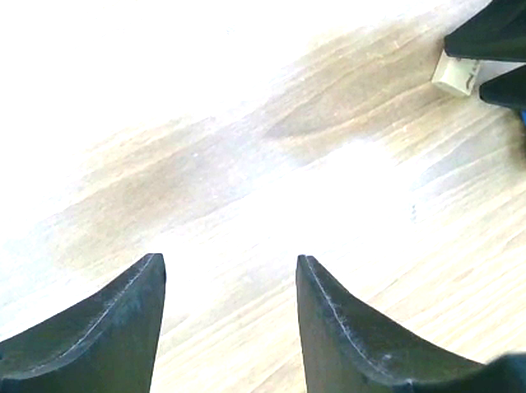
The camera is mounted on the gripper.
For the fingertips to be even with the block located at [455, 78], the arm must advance 16.1 cm.
